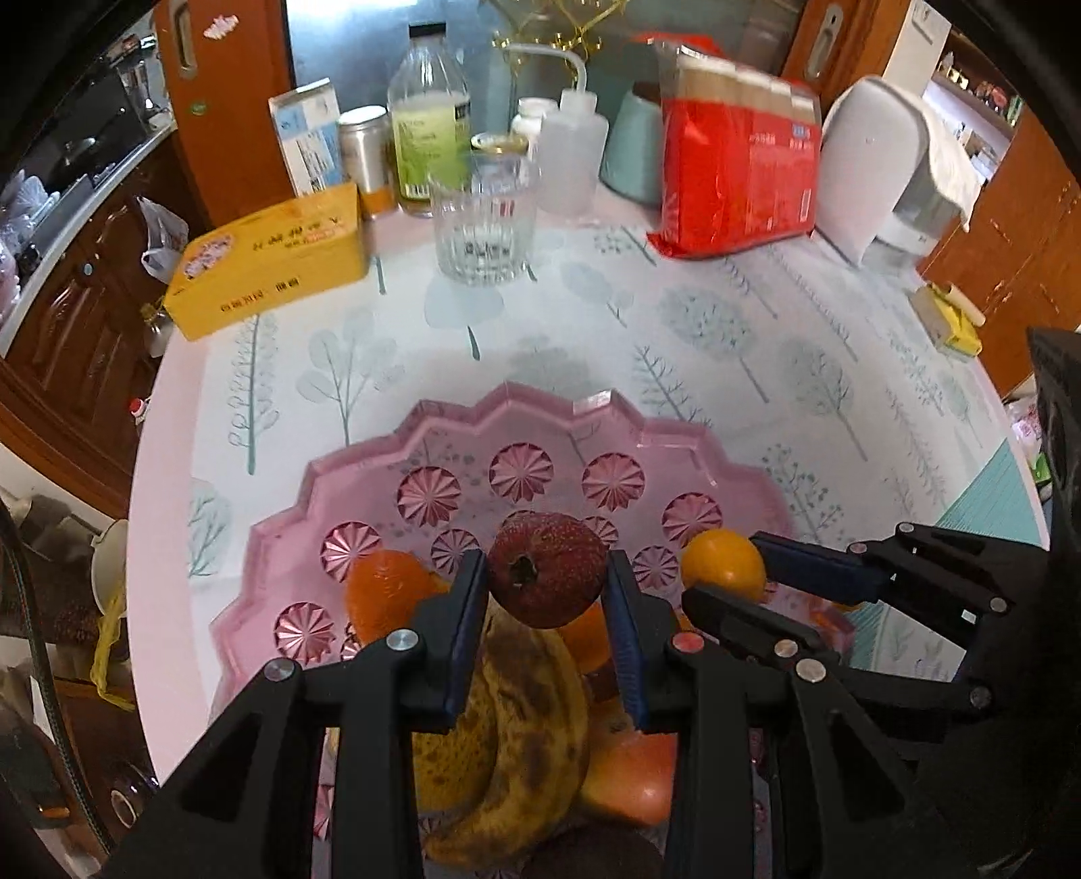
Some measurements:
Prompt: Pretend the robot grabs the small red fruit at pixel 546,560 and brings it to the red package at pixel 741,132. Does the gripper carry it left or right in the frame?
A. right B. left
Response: A.

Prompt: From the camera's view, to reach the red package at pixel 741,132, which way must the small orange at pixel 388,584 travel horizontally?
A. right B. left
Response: A.

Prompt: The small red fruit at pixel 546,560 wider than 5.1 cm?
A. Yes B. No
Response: B.

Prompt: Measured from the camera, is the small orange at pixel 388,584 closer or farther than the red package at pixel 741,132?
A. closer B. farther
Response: A.

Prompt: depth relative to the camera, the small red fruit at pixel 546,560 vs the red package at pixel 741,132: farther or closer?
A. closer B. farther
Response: A.

